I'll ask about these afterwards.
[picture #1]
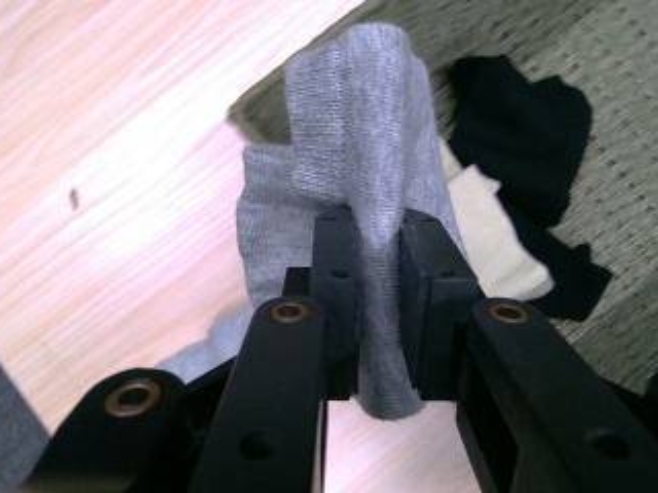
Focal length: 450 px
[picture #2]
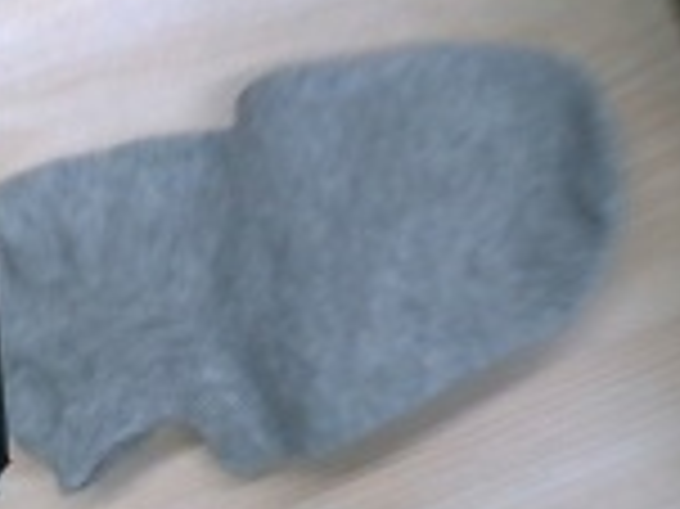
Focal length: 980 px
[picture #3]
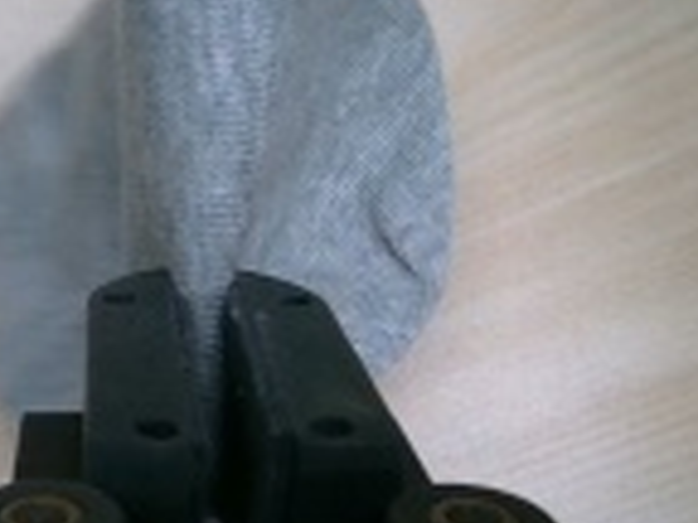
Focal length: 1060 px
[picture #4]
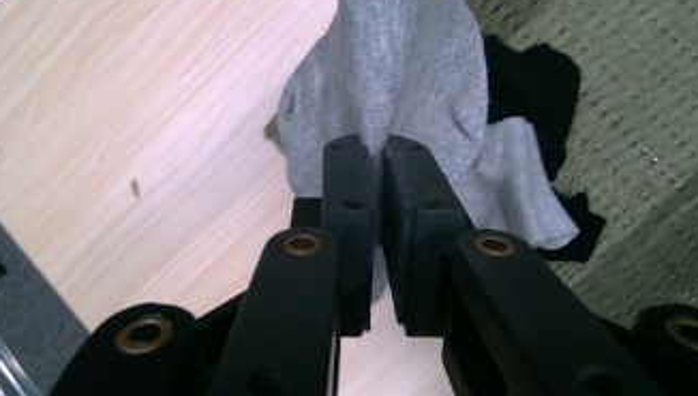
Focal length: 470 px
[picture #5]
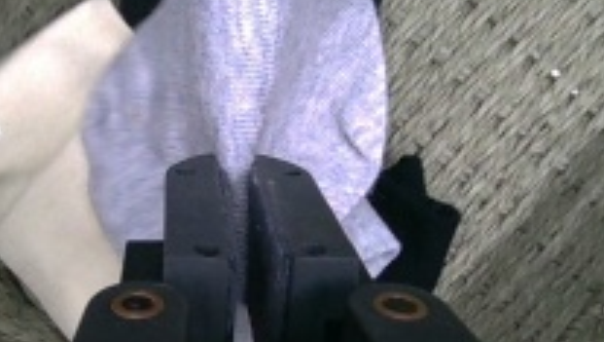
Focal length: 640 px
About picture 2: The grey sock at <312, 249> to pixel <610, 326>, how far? about 7.0 cm
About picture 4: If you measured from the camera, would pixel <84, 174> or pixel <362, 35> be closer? pixel <362, 35>
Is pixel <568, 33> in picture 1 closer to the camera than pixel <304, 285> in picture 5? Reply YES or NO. NO
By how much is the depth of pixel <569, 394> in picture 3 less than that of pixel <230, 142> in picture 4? 18.9 cm
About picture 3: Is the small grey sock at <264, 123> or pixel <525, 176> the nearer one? the small grey sock at <264, 123>
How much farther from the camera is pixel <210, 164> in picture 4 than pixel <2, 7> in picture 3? 21.2 cm
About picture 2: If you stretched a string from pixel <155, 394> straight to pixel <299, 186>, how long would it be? about 5.7 cm
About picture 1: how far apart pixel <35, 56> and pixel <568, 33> about 38.5 cm
